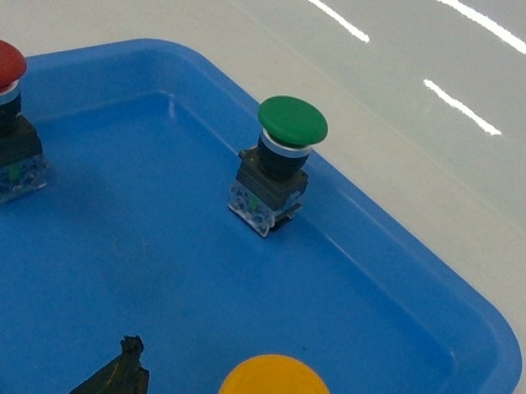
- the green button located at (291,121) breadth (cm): 3.7
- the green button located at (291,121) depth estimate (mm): 254
